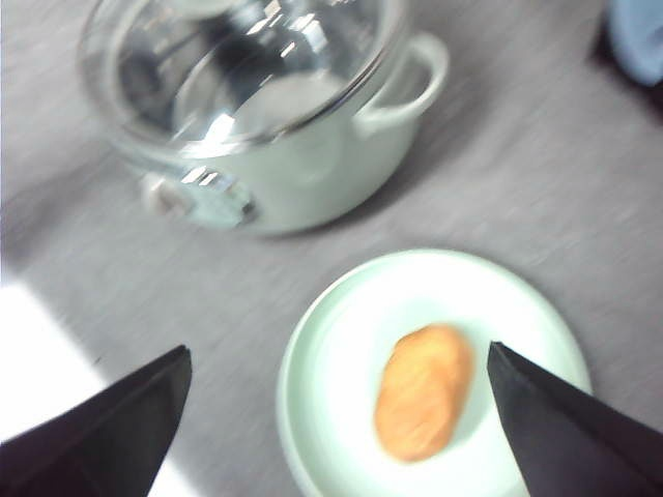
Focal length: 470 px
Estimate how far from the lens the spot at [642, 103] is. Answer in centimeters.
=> Close to 39.2 cm.
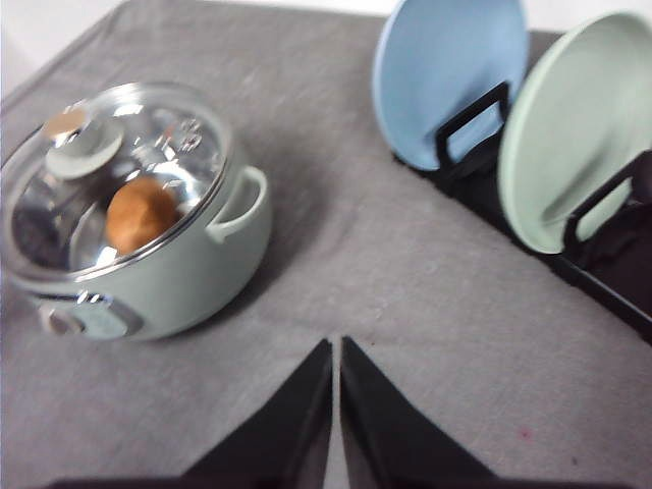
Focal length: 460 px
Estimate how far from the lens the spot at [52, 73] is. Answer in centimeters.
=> Close to 82.7 cm.
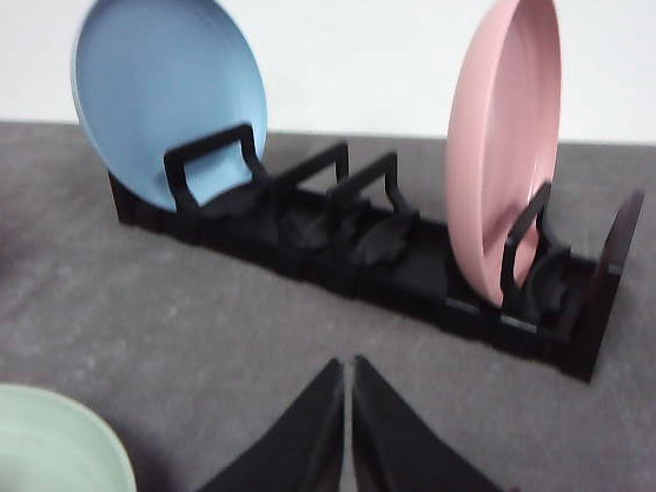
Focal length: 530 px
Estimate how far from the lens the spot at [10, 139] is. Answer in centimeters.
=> Close to 69.8 cm.
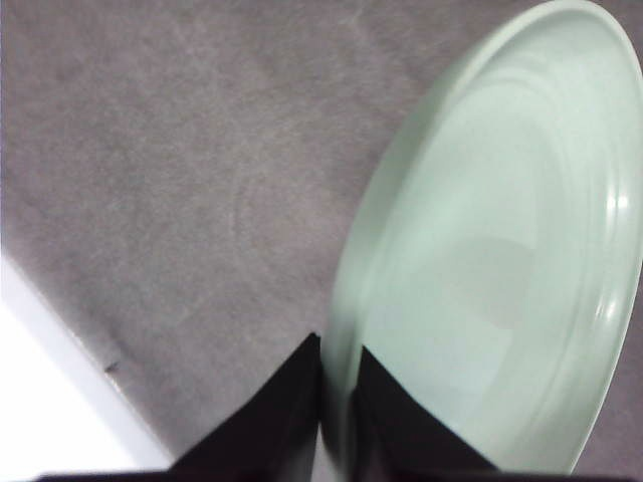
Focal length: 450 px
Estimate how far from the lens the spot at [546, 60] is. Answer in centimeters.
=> Close to 14.0 cm.
